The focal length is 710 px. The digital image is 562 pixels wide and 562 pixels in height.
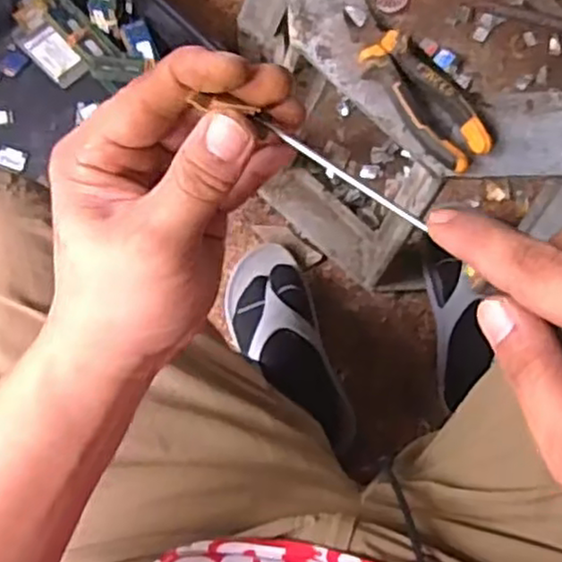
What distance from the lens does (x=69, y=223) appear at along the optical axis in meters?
0.269

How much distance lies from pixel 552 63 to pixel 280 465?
74.8 cm

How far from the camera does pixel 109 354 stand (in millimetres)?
281

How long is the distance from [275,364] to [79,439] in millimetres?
551

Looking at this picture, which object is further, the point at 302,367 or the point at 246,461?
the point at 302,367

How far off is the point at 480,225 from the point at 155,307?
0.397 ft

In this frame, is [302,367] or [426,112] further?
[302,367]

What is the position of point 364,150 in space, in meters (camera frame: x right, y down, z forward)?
(0.113, -0.171, 0.923)

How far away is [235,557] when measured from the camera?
398mm

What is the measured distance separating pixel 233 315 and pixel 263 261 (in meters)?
0.078

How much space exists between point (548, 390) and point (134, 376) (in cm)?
16.4

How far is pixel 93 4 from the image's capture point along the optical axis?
2.891ft

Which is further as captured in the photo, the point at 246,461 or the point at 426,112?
the point at 426,112

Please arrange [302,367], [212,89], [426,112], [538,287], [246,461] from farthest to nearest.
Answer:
[302,367] > [426,112] > [246,461] > [212,89] > [538,287]

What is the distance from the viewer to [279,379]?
0.842 meters

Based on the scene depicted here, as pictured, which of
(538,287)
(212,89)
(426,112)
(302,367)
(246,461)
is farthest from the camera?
(302,367)

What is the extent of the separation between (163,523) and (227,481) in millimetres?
45

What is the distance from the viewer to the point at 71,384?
0.284 m

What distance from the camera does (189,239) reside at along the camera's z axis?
260mm

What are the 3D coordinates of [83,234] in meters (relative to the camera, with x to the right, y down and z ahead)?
(-0.069, -0.016, 0.266)

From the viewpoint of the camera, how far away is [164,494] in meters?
0.433

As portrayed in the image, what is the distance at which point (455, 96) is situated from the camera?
54.1 centimetres

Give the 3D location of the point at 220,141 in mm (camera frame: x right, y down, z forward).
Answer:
(-20, -48, 248)
